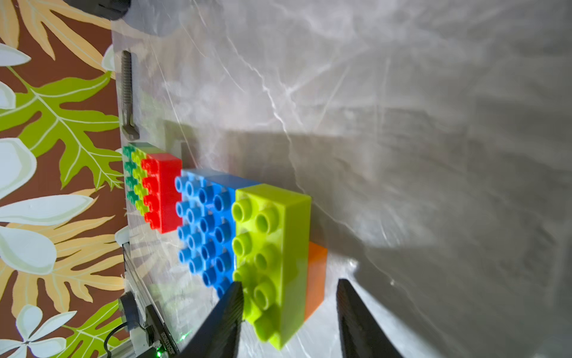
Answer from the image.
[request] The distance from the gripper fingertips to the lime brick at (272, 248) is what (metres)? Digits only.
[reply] 0.03
